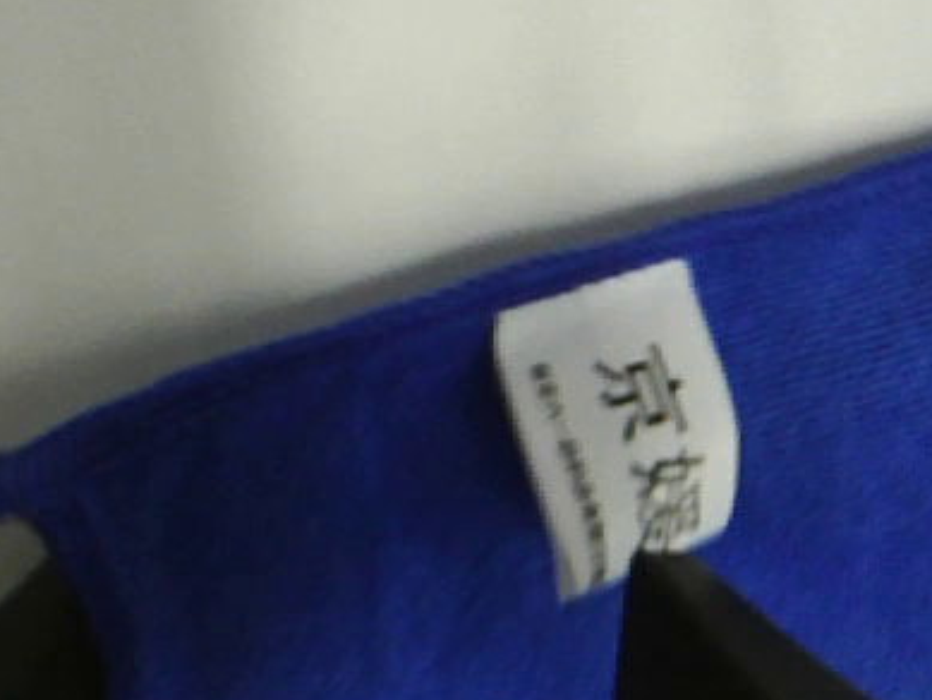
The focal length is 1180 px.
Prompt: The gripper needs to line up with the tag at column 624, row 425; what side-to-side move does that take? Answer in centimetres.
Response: 2.9 cm right

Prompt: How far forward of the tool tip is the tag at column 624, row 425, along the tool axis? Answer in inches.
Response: 0.5 in

